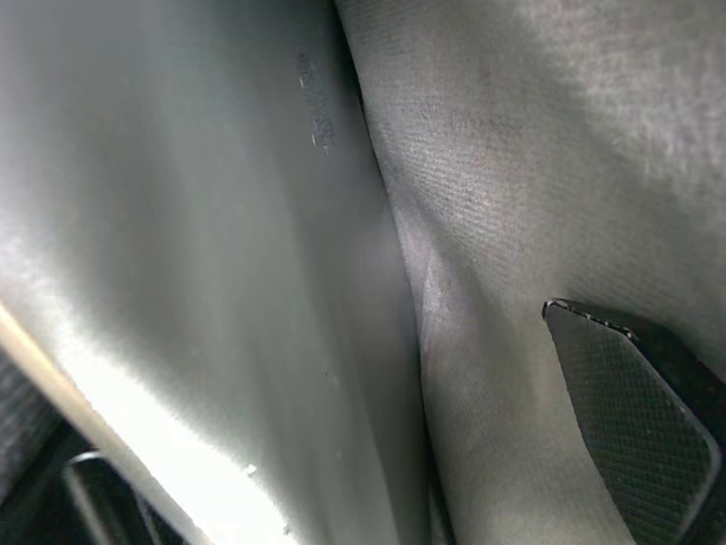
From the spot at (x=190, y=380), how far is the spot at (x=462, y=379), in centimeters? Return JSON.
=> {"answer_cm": 11.2}
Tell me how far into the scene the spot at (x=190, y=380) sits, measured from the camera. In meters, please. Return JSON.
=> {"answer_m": 0.065}
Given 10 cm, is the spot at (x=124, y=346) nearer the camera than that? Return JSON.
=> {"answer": true}
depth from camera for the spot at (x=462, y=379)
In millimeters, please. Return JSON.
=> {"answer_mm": 158}
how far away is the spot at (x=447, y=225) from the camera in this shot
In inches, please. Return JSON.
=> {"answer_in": 5.2}
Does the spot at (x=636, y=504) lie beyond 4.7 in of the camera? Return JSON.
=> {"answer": false}
